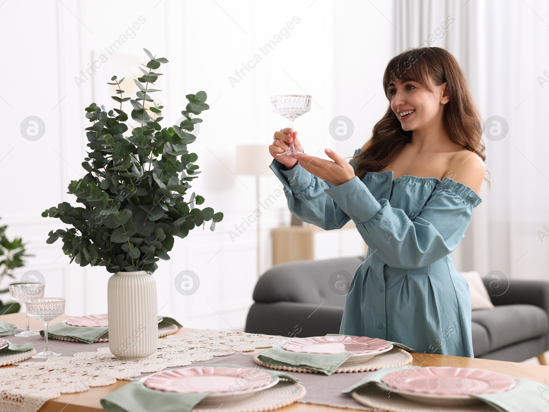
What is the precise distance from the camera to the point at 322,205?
1.77m

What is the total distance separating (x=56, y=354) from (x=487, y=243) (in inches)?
190

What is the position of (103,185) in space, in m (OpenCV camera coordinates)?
(-0.37, -0.04, 1.28)

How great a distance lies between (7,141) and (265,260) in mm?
2750

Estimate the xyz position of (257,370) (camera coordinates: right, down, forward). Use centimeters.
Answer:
(-3, 31, 112)

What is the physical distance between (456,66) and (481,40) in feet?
13.9

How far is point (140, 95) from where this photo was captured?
134cm

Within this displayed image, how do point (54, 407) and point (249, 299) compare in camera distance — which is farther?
point (249, 299)

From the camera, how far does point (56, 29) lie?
3.88 meters

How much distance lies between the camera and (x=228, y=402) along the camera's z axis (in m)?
1.00

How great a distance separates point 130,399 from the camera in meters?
0.98

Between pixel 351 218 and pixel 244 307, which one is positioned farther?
pixel 244 307

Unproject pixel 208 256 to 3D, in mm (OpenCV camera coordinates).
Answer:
(-557, 430, 5054)

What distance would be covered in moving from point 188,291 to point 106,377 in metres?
3.73

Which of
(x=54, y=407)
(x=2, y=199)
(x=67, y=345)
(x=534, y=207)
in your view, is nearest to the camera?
(x=54, y=407)

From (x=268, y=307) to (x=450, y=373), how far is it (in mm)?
2201

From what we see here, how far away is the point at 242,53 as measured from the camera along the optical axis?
17.4 feet

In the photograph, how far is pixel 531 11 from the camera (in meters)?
5.33

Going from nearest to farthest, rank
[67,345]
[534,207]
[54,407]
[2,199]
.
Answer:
1. [54,407]
2. [67,345]
3. [2,199]
4. [534,207]

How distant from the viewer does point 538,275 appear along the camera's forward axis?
5352 mm

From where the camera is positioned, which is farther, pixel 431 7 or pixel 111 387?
pixel 431 7

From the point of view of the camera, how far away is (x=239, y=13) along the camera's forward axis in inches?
207

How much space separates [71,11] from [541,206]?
4.18 metres
